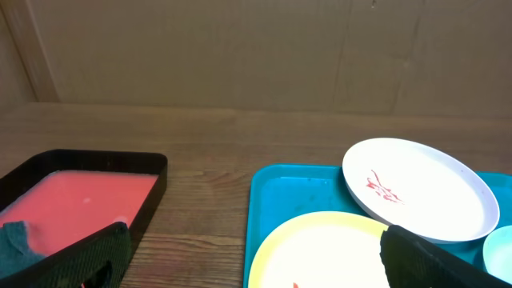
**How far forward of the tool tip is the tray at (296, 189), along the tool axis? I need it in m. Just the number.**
0.232

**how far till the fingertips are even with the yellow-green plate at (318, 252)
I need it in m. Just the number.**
0.129

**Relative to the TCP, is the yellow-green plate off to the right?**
Yes.

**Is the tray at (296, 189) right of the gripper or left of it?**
right

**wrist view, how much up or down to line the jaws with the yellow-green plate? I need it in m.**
down 0.154

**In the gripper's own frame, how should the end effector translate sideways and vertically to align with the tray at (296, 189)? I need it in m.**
right 0.056 and down 0.146

